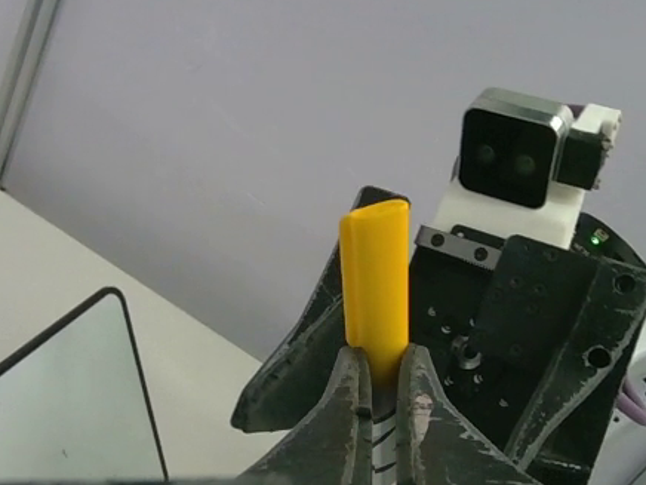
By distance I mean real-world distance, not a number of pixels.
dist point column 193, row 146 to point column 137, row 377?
about 0.430 meters
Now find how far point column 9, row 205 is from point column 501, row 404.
about 0.827 meters
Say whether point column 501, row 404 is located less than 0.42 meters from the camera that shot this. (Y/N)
Y
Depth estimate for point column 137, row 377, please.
about 0.544 meters
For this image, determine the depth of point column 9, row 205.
about 0.905 meters
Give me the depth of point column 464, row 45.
about 0.761 meters
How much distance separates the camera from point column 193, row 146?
about 0.900 meters
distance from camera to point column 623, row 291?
about 0.225 meters
